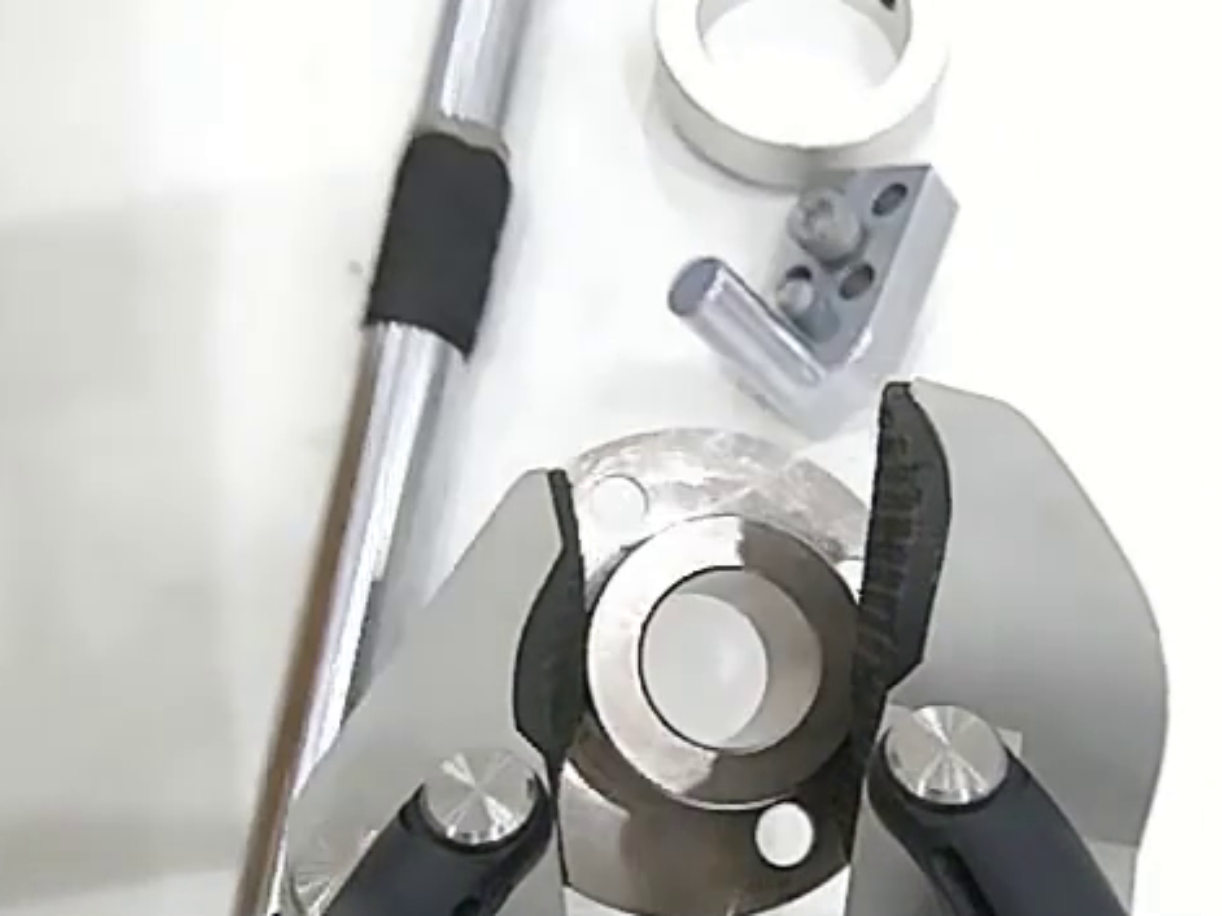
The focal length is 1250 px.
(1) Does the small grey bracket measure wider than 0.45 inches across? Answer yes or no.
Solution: Yes
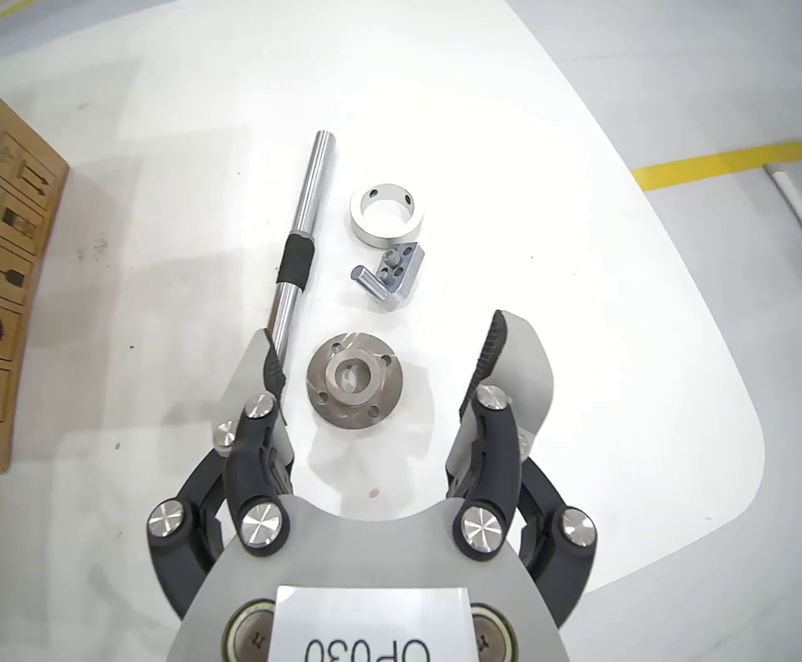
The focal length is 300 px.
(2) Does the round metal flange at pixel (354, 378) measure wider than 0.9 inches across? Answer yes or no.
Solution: Yes
